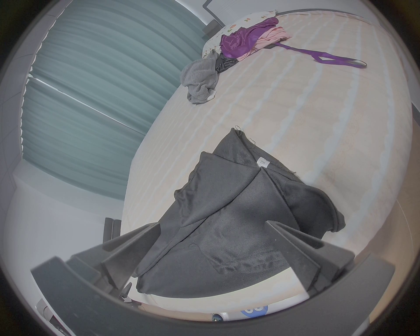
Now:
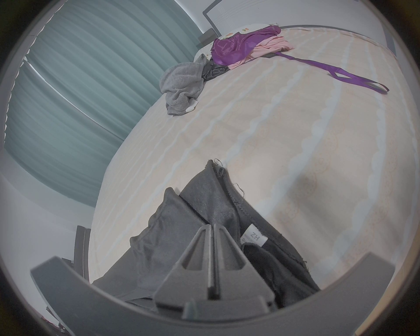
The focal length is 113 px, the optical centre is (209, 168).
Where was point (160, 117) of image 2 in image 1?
[182, 107]
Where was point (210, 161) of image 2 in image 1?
[233, 128]
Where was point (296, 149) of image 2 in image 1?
[285, 114]
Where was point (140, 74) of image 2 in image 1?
[153, 71]
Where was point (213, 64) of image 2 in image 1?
[223, 58]
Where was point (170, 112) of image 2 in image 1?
[194, 102]
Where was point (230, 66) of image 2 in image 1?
[238, 58]
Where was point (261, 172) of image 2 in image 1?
[264, 130]
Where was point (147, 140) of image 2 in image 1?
[174, 127]
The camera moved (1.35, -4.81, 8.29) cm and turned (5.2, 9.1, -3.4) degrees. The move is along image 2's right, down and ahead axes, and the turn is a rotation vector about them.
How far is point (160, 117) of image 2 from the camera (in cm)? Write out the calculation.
In image 1: (182, 107)
Lens distortion: too large to triangulate
Depth ≈ 46.5 cm
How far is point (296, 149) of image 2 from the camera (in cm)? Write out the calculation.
In image 1: (285, 114)
Lens distortion: too large to triangulate
Depth ≈ 10.3 cm
